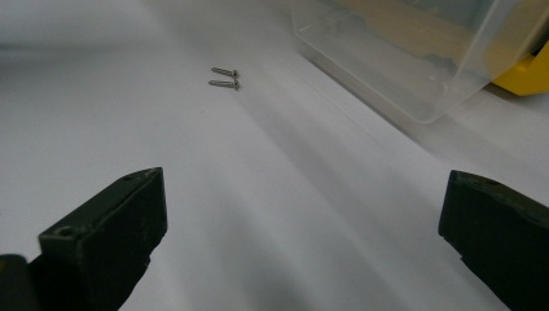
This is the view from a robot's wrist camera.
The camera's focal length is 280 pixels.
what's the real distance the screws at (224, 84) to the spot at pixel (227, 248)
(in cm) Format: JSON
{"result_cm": 11.9}
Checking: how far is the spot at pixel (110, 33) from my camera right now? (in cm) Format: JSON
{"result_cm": 26.8}
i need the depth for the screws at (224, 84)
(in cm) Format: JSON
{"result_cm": 20.5}
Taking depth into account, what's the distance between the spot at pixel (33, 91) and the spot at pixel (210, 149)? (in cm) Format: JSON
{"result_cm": 17.1}
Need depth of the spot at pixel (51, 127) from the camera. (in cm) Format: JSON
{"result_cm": 19.8}
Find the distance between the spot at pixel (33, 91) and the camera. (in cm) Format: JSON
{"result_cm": 22.5}
